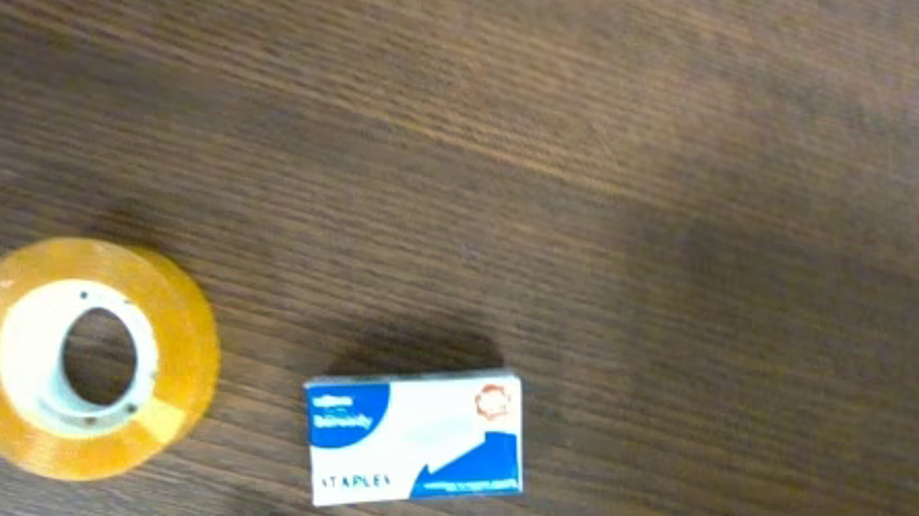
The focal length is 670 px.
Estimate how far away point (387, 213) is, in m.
0.18
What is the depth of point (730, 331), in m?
0.19
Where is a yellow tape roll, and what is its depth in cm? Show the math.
Pixel: (71, 440)
Edge pixels: (85, 240), (85, 479)
Apparent size = 479 - 240 = 239 px
True size ≈ 5.5 cm
Distance from the camera = focal length · true size / apparent size = 670 · 5.5 / 239 = 15.4 cm
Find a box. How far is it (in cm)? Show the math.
Pixel: (416, 436)
Edge pixels: (310, 442), (520, 432)
Apparent size = √((520 - 310)² + (442 - 432)²) = 210 px
True size ≈ 5.1 cm
Distance from the camera = focal length · true size / apparent size = 670 · 5.1 / 210 = 16.3 cm
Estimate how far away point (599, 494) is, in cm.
18.7
